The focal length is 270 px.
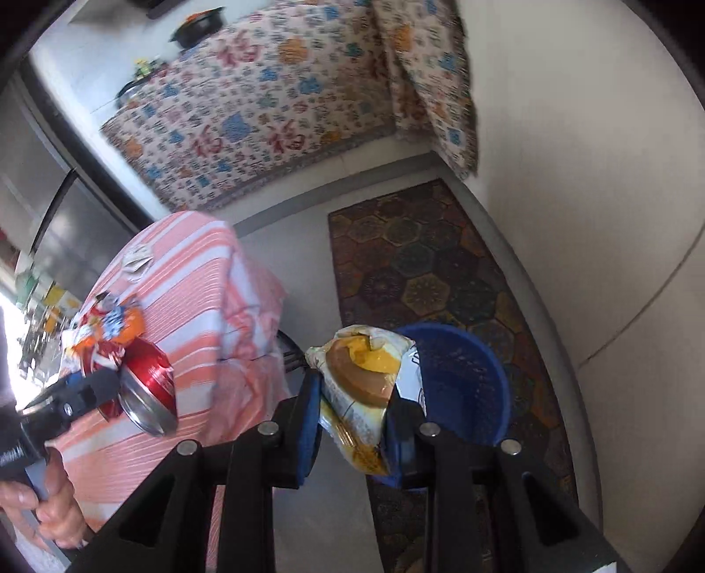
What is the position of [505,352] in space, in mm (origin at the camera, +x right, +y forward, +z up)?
(392, 588, -119)

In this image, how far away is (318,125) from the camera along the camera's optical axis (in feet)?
2.519

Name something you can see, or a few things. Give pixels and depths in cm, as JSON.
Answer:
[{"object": "crinkled yellow-and-white snack wrapper", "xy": [357, 375], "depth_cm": 10.2}, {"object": "blue bucket", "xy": [463, 379], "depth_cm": 51.0}]

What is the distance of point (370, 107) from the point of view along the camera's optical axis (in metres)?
0.739

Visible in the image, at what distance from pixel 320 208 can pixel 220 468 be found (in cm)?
112.2

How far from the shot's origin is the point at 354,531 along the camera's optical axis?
0.467 meters

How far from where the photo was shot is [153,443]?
21.2 cm

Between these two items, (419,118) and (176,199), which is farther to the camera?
(176,199)

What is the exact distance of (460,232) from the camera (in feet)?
2.669

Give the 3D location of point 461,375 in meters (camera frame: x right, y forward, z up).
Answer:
(0.231, 0.504, -0.143)

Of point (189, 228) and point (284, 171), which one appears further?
point (284, 171)

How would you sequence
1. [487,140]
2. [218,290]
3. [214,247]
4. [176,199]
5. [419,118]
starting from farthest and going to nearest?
[176,199] → [419,118] → [487,140] → [214,247] → [218,290]

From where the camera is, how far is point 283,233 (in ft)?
3.530

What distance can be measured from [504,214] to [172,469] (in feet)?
2.459

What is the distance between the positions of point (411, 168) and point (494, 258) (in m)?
0.524

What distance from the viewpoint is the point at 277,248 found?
1040mm

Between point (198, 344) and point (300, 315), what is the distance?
57.5cm

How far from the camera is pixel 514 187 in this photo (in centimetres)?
48.6
